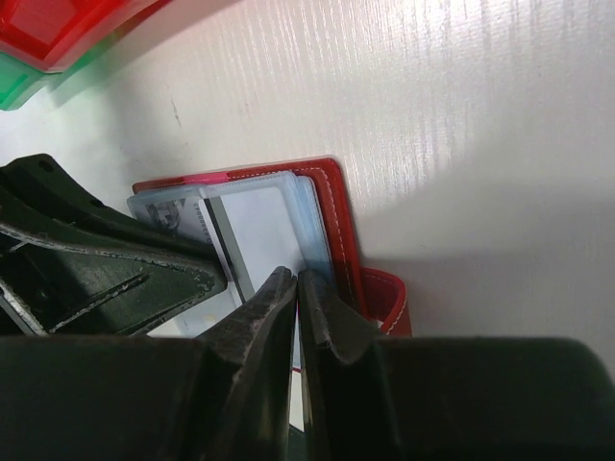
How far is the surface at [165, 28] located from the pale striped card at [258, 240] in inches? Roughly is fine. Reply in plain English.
Straight-line distance, the surface at [165, 28] to the pale striped card at [258, 240]: 4 inches.

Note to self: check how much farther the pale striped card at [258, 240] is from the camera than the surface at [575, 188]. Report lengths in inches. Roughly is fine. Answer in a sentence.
The pale striped card at [258, 240] sits deeper in the scene than the surface at [575, 188], by 3 inches.

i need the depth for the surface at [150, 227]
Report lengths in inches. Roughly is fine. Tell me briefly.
The surface at [150, 227] is at a depth of 8 inches.

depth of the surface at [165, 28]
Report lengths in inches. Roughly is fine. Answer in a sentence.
Relative to the camera, the surface at [165, 28] sits at a depth of 6 inches.

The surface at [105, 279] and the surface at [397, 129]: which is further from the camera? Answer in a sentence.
As for the surface at [105, 279] and the surface at [397, 129], the farther away is the surface at [105, 279].

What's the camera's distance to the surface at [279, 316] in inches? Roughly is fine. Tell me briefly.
The surface at [279, 316] sits 4 inches from the camera.

